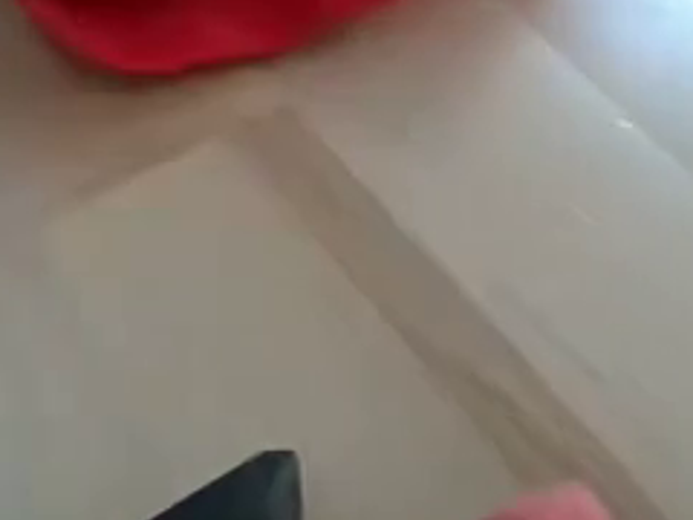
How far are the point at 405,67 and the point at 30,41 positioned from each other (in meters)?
0.060

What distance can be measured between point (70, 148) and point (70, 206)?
1.1 cm

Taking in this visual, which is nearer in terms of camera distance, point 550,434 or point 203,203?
point 550,434

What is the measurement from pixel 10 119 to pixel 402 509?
8.6 cm

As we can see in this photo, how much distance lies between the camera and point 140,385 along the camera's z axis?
0.128 m

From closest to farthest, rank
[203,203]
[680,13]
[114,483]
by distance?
[114,483], [203,203], [680,13]

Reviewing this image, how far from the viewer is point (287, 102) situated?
0.155 meters

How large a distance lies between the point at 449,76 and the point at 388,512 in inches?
2.97

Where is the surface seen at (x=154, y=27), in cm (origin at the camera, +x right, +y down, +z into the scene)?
(-2.9, -3.6, 15.6)

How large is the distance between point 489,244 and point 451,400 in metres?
0.027

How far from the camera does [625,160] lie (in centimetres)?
14.8

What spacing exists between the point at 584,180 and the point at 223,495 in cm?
8.1

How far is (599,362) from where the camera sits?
0.128m

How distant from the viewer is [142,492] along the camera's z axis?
0.120 metres

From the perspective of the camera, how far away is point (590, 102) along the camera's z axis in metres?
0.155

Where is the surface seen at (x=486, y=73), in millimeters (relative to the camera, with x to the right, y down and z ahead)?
(24, -31, 159)

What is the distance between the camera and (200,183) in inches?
5.76

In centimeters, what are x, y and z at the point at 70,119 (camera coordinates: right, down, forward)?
(-4.1, -2.1, 15.3)

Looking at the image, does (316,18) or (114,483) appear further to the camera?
(316,18)

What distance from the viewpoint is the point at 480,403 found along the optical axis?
4.94 inches

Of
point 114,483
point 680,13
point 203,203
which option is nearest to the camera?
point 114,483

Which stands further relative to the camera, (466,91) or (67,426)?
(466,91)

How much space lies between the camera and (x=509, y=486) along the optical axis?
11.9cm
